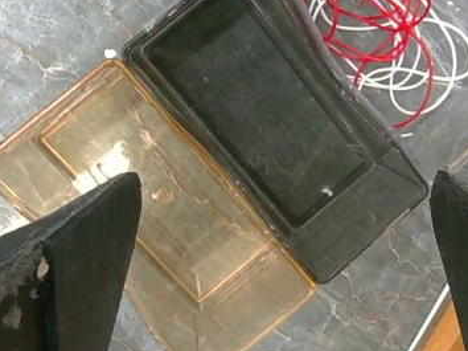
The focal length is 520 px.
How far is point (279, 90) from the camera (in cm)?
32.0
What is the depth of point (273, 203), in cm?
33.0
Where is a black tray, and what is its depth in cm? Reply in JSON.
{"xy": [269, 109], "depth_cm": 32.0}
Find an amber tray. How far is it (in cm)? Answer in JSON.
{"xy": [163, 228], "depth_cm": 31.7}
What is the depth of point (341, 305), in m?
0.356
